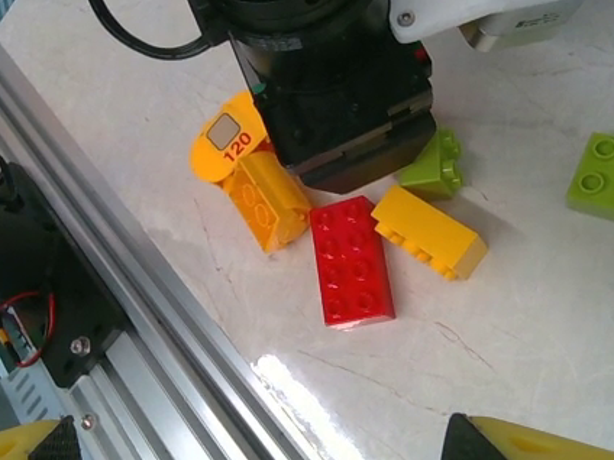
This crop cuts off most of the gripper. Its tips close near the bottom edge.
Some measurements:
I need to know whether the yellow brick near column 429, row 232 is less than 50 centimetres from the hand's fingertips.
yep
How much reach is still needed along the approach axis to get level with the flat red brick near column 352, row 261 in cm?
18.6 centimetres
